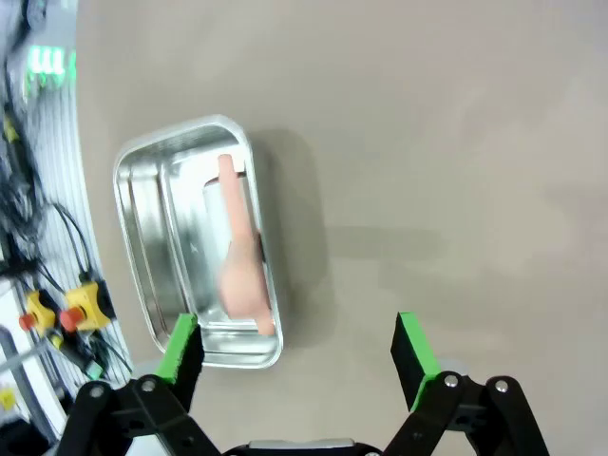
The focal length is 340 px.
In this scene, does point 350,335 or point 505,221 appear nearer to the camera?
point 505,221

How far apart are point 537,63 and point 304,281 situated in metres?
0.263

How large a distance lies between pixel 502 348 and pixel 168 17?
432 millimetres

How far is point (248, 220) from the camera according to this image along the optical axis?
0.751 ft

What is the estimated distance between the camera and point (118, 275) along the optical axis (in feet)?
1.163

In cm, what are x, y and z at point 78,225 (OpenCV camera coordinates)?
(-43.4, -1.5, 56.1)

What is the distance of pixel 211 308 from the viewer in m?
0.320

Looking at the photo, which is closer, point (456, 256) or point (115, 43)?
point (456, 256)

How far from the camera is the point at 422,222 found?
251mm

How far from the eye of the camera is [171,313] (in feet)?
0.975

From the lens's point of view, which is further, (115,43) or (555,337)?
(115,43)

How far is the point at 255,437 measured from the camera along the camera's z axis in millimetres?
344

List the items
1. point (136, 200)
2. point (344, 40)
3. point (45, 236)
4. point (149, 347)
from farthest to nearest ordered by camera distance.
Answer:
point (45, 236), point (149, 347), point (136, 200), point (344, 40)

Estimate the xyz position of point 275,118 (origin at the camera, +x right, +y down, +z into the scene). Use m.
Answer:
(-0.024, -0.093, 0.267)

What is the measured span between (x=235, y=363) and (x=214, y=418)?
0.163 metres

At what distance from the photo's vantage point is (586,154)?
20.0 cm

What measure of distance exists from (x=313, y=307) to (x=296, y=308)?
0.016m

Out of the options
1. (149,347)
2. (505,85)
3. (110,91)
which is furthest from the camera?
(149,347)

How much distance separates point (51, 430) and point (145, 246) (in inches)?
42.44

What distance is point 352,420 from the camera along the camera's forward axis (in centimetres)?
30.2

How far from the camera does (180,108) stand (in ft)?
0.947

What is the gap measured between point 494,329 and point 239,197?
226mm

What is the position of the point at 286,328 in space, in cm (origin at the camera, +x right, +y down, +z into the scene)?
(-1.7, 8.5, 30.2)
